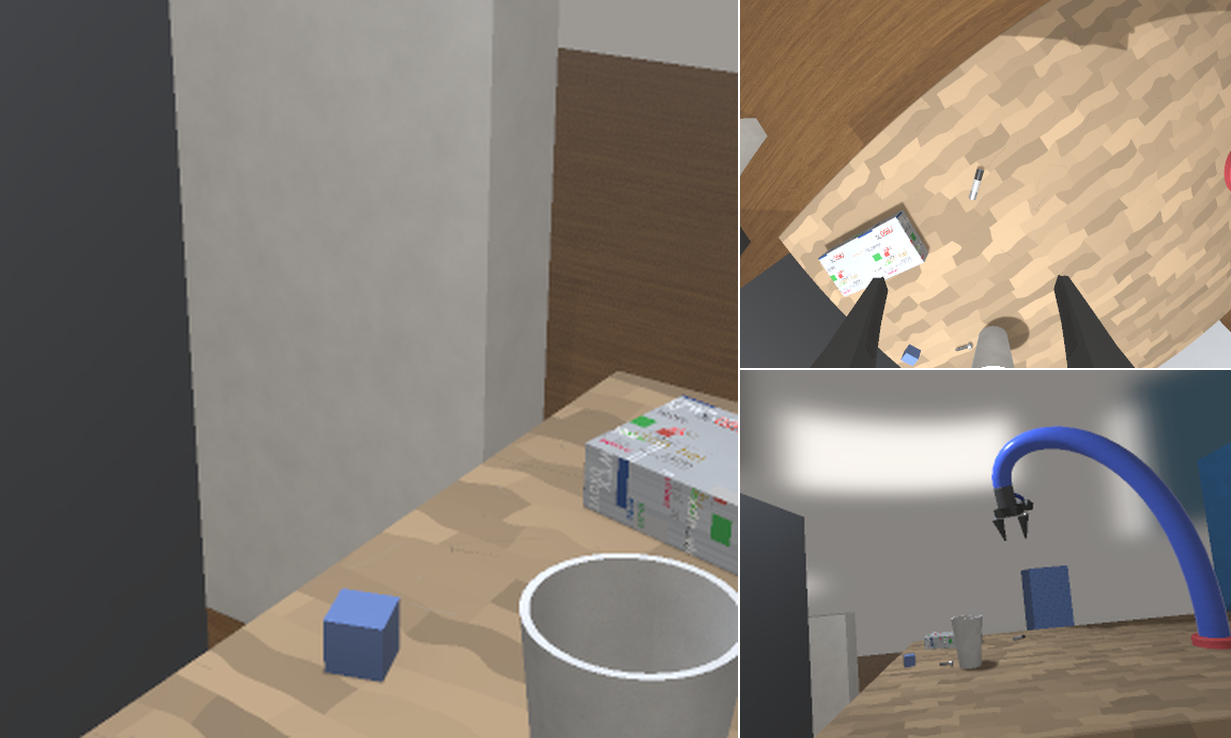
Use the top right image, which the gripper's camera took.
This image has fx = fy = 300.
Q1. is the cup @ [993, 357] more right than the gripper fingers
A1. yes

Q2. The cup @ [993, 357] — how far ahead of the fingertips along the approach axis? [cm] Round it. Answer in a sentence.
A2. The approach-axis offset between the TCP and the cup @ [993, 357] is 11 centimeters.

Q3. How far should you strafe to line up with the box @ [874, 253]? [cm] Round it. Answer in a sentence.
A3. The lateral shift required before the jaws line up with the box @ [874, 253] is 14 centimeters to the left.

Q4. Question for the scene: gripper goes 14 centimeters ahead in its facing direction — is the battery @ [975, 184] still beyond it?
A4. yes

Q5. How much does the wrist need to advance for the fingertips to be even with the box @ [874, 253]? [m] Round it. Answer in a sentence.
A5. The along-axis distance from the fingertips to the box @ [874, 253] works out to 0.22 meters.

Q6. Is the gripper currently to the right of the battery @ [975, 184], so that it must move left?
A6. no

